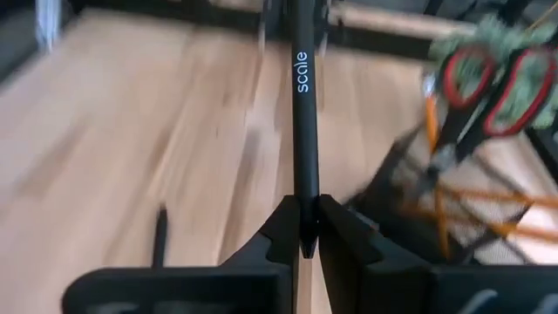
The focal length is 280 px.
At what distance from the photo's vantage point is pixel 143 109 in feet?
1.177

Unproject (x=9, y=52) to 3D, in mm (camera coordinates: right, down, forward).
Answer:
(-388, -146, 395)

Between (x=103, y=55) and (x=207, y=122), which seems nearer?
(x=207, y=122)

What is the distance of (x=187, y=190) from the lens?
0.968 ft

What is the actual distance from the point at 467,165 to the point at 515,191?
6.0 centimetres

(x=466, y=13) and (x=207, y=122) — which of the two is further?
(x=466, y=13)

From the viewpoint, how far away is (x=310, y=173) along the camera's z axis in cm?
10.5

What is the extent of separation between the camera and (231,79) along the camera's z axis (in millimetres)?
415

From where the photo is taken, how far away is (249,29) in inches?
19.12

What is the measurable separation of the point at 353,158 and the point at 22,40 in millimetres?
508

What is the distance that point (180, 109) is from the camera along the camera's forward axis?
366 mm

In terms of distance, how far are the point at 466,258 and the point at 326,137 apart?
197 millimetres

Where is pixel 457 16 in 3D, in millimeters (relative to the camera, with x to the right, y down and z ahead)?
(1635, -1331, 2649)

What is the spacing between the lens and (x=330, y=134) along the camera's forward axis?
1.211 ft

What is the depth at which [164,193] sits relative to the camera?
29.0cm

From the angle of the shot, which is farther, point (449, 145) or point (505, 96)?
point (449, 145)

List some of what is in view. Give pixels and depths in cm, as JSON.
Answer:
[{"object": "black pen", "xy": [299, 104], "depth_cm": 11.0}]

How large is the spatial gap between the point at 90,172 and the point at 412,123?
407mm
